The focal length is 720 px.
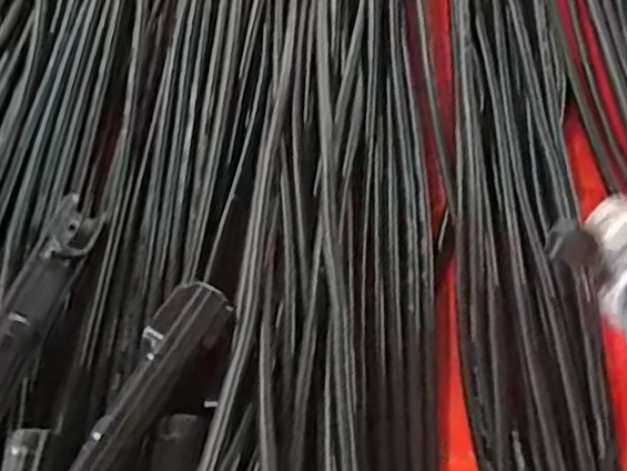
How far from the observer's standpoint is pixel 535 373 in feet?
1.425

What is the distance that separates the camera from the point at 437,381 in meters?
0.444

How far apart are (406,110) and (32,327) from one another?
304 millimetres

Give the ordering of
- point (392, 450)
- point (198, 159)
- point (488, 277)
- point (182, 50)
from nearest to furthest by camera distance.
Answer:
point (392, 450), point (488, 277), point (198, 159), point (182, 50)

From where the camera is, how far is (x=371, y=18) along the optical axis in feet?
1.932

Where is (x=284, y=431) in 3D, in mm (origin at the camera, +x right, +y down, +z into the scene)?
(-16, 106, 390)

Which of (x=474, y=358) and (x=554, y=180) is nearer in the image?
(x=474, y=358)

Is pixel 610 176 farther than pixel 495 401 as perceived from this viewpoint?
Yes

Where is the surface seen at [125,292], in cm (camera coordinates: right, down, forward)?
(-12.3, 3.7, 47.1)

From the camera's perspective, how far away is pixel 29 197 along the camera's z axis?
1.617ft

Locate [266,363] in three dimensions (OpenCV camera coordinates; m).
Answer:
(-0.027, 0.073, 0.410)

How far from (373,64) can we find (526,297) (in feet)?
0.722

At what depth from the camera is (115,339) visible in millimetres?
459

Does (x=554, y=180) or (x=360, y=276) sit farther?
(x=554, y=180)

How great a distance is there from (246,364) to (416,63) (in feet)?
0.948

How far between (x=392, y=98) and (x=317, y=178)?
106 millimetres

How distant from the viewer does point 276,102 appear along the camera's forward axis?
0.540 m

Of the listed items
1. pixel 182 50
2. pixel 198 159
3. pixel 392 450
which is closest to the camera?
pixel 392 450

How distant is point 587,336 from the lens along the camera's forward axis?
447 mm

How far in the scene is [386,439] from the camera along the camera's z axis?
1.376 feet

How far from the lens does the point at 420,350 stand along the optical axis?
1.477 feet

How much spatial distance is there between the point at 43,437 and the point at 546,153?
389 mm

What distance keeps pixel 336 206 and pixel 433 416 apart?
0.483 ft
